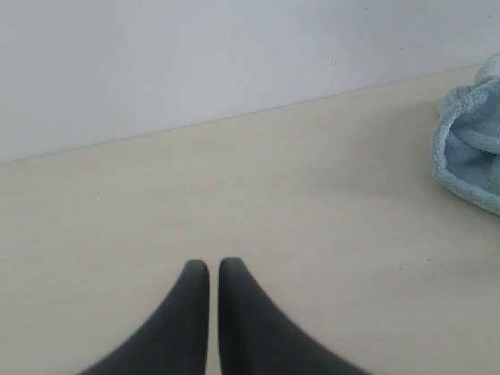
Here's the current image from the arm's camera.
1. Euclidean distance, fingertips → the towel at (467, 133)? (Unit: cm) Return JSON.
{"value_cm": 38.3}
